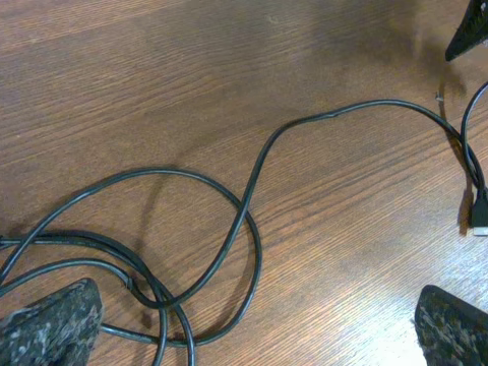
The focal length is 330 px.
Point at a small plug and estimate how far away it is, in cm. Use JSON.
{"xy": [482, 214], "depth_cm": 34.4}
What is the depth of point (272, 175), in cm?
31.5
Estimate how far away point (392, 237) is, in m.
0.323
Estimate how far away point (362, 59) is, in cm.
38.0
